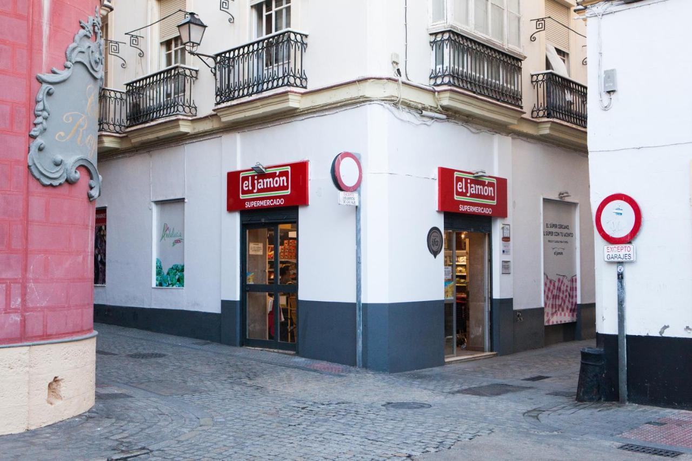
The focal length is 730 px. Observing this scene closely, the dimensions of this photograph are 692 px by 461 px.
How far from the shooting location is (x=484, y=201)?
44.8 feet

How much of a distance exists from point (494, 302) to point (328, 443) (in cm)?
753

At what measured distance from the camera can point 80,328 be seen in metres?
8.27

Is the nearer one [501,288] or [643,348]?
[643,348]

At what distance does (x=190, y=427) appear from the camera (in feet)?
25.8

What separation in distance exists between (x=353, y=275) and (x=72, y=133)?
5290mm

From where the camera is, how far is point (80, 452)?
267 inches

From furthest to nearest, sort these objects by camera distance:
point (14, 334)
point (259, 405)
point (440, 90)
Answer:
1. point (440, 90)
2. point (259, 405)
3. point (14, 334)

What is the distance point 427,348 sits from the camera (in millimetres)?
12352

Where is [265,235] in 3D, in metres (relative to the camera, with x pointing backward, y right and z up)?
(-13.73, -1.51, -0.09)

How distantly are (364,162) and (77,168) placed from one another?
194 inches

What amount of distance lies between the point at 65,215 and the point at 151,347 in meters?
6.14

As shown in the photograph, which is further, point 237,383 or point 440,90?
point 440,90

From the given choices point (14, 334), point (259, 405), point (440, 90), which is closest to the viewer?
point (14, 334)

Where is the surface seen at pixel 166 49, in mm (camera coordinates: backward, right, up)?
(-16141, -3961, 3991)

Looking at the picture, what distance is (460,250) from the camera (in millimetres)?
13938

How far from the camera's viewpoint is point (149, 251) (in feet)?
52.7

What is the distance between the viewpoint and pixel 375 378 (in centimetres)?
1112

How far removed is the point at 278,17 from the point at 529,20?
17.3 feet

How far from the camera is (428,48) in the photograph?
12.8 metres

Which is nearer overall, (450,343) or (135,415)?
(135,415)

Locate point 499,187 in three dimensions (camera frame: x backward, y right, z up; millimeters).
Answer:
(-14125, 2956, 834)

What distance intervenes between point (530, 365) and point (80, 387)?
7797mm
